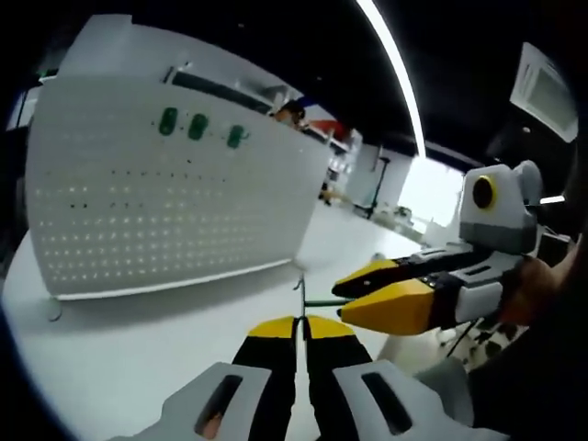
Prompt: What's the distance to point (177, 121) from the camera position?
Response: Approx. 231 millimetres.

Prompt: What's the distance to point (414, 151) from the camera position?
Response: Approx. 4649 millimetres.

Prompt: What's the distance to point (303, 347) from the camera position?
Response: Approx. 311 millimetres.

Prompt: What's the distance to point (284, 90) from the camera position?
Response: Approx. 2440 millimetres.

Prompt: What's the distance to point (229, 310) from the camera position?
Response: Approx. 347 millimetres.

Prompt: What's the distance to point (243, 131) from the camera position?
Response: Approx. 326 millimetres.

